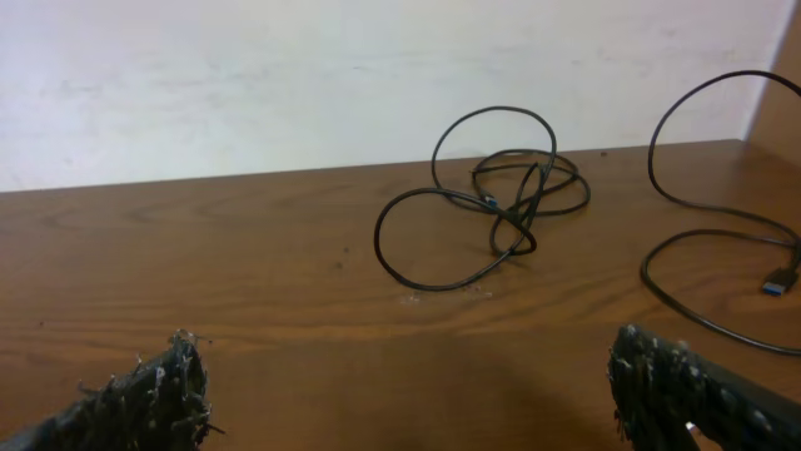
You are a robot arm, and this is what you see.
- How much left-right adjustment before the fingers are lined up with the small plug seen at [782, 277]?
- Should be 329 mm to the right.
- Forward gap along the gripper's axis between gripper tips and the small plug seen at [782, 277]?
- About 226 mm along the axis.
